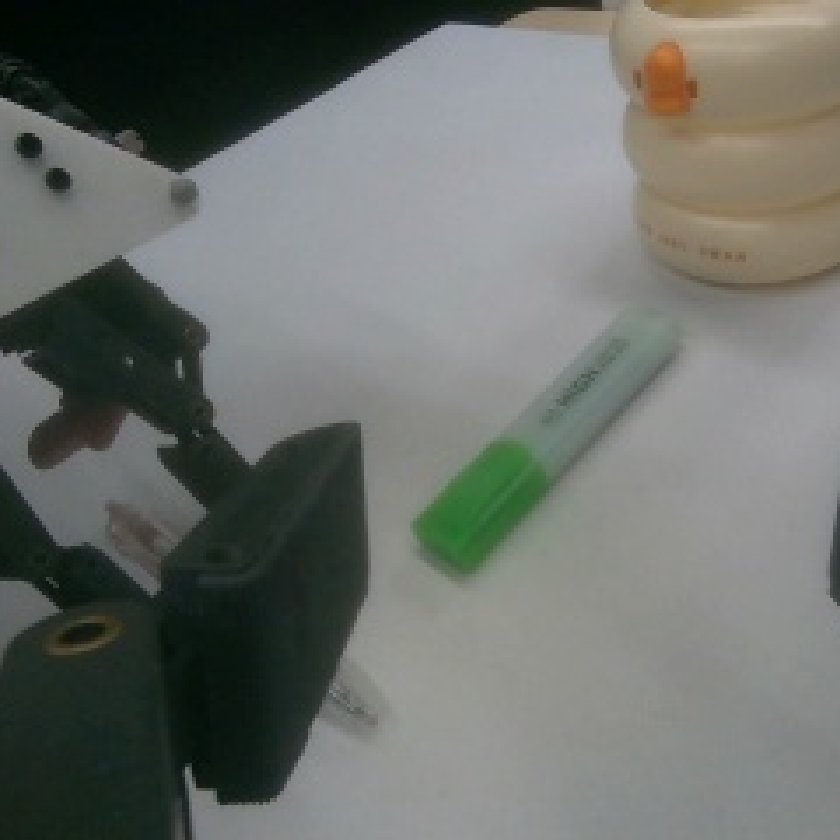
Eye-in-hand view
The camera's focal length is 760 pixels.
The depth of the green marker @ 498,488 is 9.1 in.
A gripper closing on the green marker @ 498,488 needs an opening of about 0.9 in.
